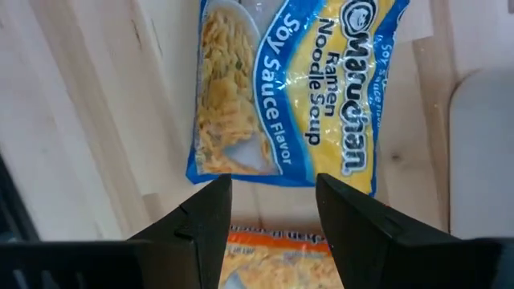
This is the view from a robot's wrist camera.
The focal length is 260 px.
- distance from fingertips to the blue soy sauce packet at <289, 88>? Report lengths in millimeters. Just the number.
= 56
